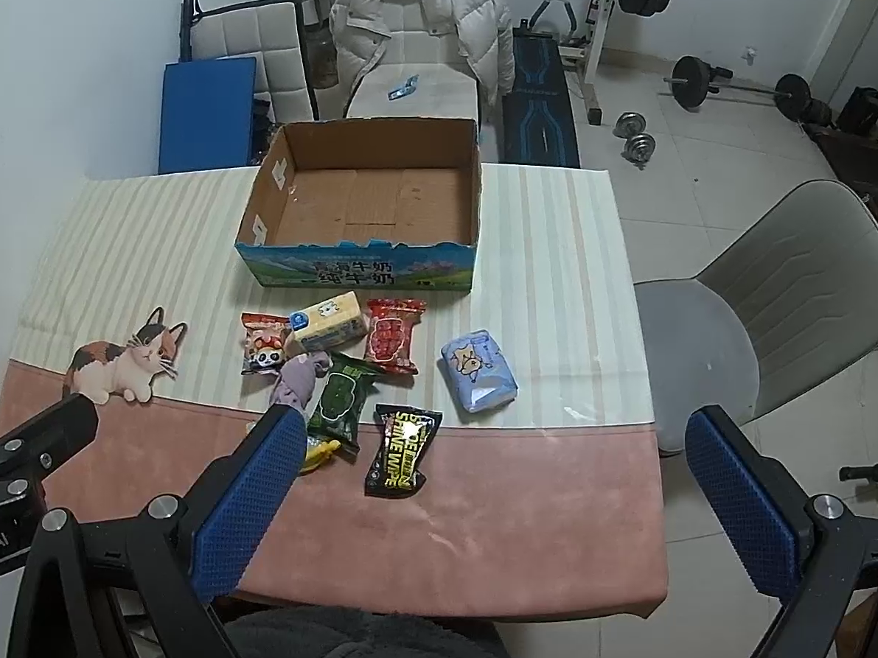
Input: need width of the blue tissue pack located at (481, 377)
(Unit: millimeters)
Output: Around 76 millimeters.
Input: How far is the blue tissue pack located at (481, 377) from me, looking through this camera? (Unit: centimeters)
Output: Around 55.5 centimeters.
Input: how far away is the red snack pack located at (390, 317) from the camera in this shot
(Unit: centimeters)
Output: Around 59.9 centimeters.
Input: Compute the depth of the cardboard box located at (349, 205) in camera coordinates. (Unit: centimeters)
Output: Around 72.1 centimeters.
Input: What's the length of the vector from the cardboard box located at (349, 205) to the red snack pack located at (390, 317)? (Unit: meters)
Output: Around 0.235 meters.
